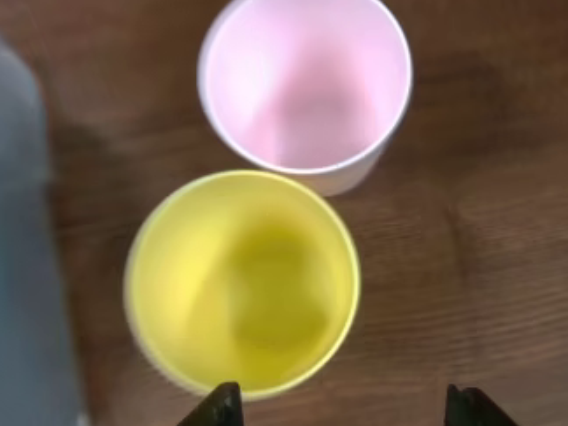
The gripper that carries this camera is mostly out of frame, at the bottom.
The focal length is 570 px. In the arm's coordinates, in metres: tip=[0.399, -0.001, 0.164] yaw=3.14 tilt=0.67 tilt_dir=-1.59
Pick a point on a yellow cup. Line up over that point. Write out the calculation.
Yellow cup: pixel (242, 283)
Where the gripper would land: (354, 367)
Offset right in the picture ≈ -0.053 m
Offset up in the picture ≈ 0.038 m
Picture right, in the arm's axes = (cos(yaw), sin(yaw)) = (cos(3.14), sin(3.14)) = (-1.000, 0.002)
Picture up, in the arm's axes = (-sin(yaw), cos(yaw)) = (-0.002, -1.000)
Move = offset right × picture right + offset up × picture up = -0.053 × (-1.000, 0.002) + 0.038 × (-0.002, -1.000) = (0.053, -0.038) m
Goal = tip + move = (0.399, -0.001) + (0.053, -0.038) = (0.452, -0.039) m
Length of the move = √(0.053² + (-0.038)²) = 0.065 m
Already lined up (within 0.02 m)? 0.065 ≥ 0.02, so no
